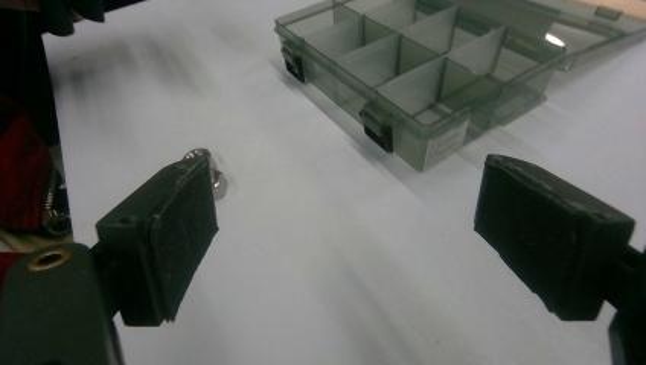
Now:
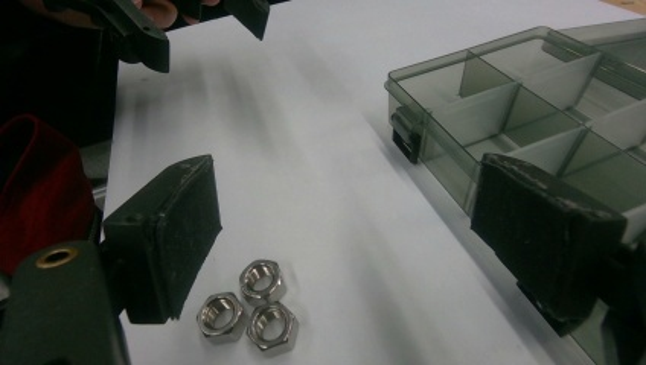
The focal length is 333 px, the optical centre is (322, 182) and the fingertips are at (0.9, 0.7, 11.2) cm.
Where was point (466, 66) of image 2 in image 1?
[335, 12]
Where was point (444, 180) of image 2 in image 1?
[324, 89]
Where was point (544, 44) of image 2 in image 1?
out of view
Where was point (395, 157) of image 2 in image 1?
[289, 81]
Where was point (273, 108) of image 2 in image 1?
[195, 64]
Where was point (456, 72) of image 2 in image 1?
[328, 17]
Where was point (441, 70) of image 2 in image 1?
[316, 16]
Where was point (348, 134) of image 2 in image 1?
[255, 73]
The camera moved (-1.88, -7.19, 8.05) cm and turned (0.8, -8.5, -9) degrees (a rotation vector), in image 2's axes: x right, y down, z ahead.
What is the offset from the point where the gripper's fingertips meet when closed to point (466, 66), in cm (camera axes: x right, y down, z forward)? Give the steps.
In image 1: (335, 12)
Lens distortion: small
Without the rotation = (335, 12) rotated by (-0.8, 8.5, 9) degrees = (411, 22)
Shift in x = 411 - 466 = -55 px
Pixels from centre = 411 - 322 = 89 px
Depth = (focal length * move right - pixels from centre * move ahead) / shift = (333 * (-1.88) - 89 * 8.05) / (-55) = (-626.04 - 716.45) / (-55) = -1342.49 / (-55) = 24.4 cm
Right of the camera ~ 10.7 cm
Down from the camera ~ -8.6 cm
From the fingertips = (right, down, depth) - fingertips = (10.7, -8.6, 24.4) - (0.9, 0.7, 11.2) = (9.8, -9.3, 13.2) cm
Between the fingers? no
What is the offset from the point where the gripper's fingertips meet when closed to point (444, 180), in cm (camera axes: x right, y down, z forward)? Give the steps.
In image 1: (324, 89)
Lens distortion: small
Without the rotation = (324, 89) rotated by (-0.8, 8.5, 9) degrees = (388, 98)
Shift in y = 98 - 180 = -82 px
Pixels from centre = 98 - 182 = -84 px
Depth = (focal length * move down - pixels from centre * move ahead) / shift = (333 * (-7.19) - (-84) * 8.05) / (-82) = (-2394.27 - (-676.2)) / (-82) = -1718.07 / (-82) = 21.0 cm
Right of the camera = (x - centre x) * depth / focal length = (444 - 322) * 21.0 / 333 = 7.7 cm
Down from the camera = (y - centre y) * depth / focal length = (180 - 182) * 21.0 / 333 = -0.1 cm
From the fingertips = (right, down, depth) - fingertips = (7.7, -0.1, 21.0) - (0.9, 0.7, 11.2) = (6.8, -0.8, 9.8) cm
Between the fingers? no
